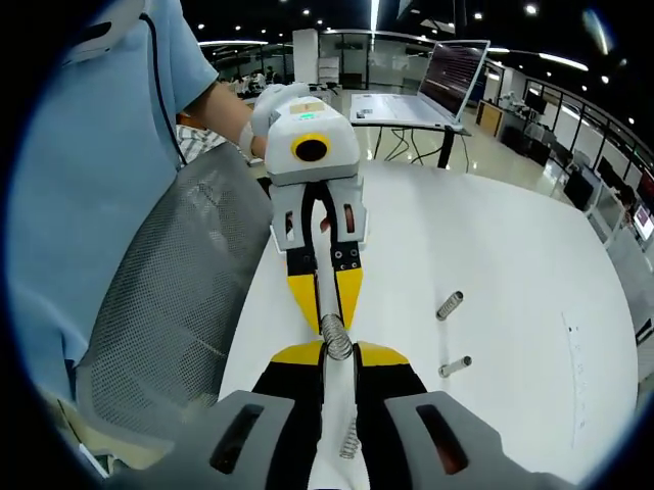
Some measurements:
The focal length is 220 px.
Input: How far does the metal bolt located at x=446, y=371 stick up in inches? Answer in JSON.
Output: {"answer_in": 2.3}
